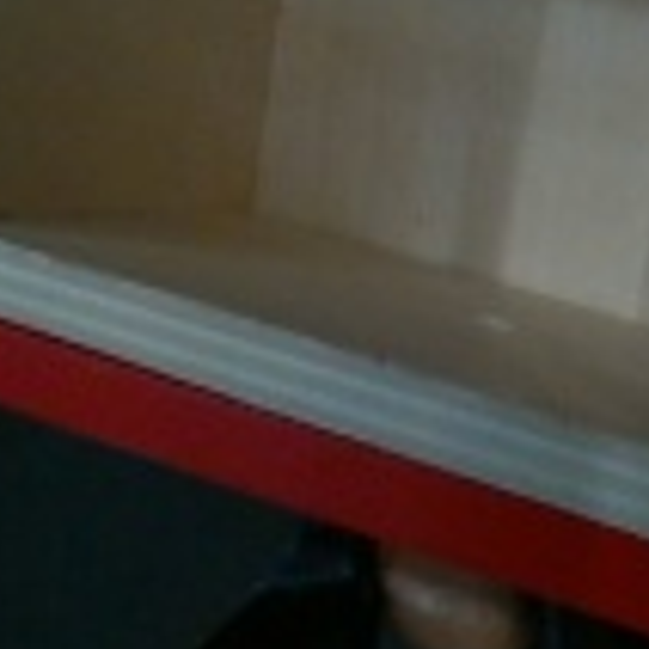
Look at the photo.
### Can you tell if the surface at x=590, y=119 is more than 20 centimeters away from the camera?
No.

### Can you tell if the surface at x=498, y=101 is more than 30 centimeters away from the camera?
No.

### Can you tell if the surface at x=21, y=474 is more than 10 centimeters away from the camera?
Yes.

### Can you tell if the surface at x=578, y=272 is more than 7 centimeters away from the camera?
Yes.

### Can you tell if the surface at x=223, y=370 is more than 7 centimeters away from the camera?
Yes.

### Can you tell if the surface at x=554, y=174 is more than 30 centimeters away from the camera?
No.

